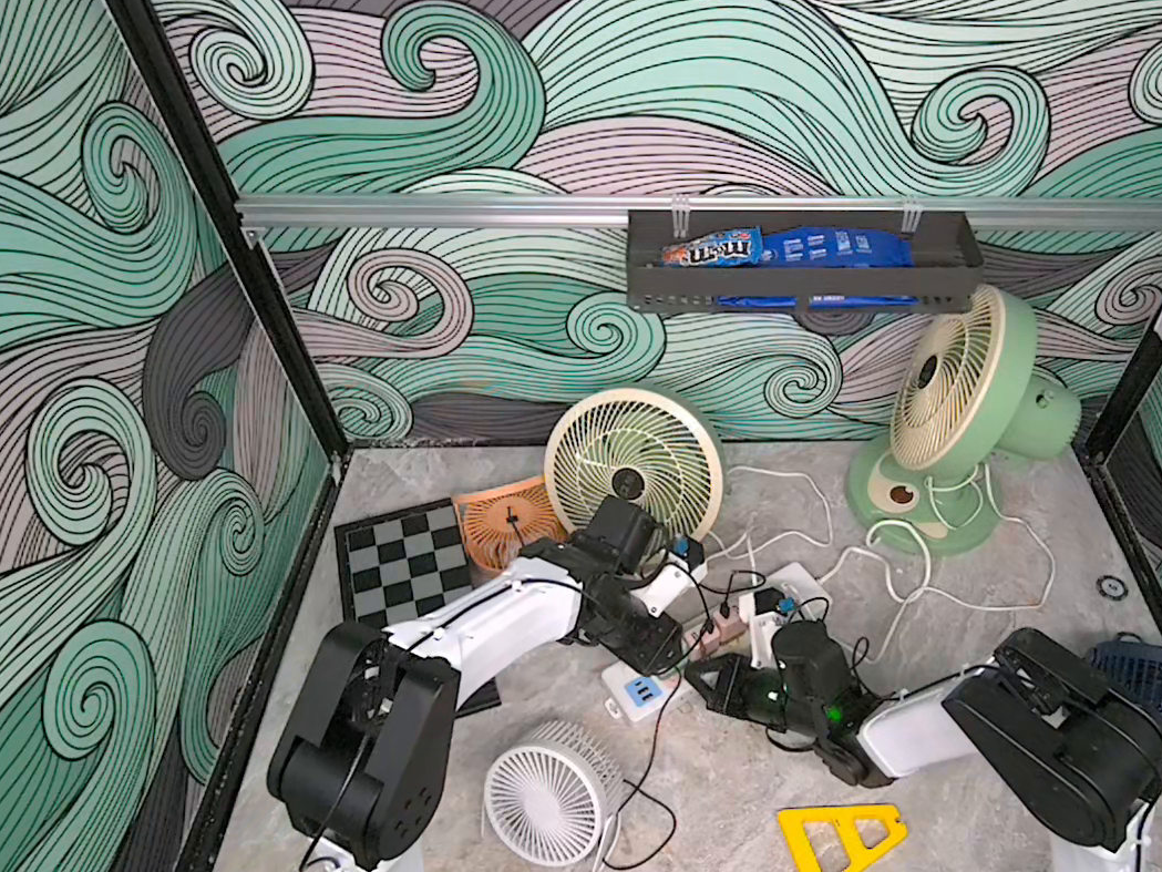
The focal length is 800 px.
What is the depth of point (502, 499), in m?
1.048
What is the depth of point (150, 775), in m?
0.852
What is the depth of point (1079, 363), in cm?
117.0
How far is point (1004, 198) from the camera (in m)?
0.970
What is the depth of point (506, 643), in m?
0.591
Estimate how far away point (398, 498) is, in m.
1.174
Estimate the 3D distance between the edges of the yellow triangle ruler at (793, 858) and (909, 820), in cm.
13.2
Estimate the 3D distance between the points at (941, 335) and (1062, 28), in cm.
33.1
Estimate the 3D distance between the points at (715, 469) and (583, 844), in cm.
45.5
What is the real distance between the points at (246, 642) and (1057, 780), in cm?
96.0
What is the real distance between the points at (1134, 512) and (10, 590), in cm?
133.4
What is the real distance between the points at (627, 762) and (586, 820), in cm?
14.1
